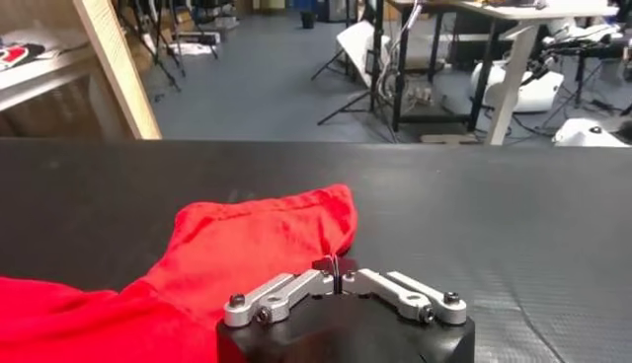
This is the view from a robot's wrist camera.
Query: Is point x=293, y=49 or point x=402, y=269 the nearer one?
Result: point x=402, y=269
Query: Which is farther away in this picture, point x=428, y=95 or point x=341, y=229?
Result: point x=428, y=95
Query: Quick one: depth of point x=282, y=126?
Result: 2.32 metres
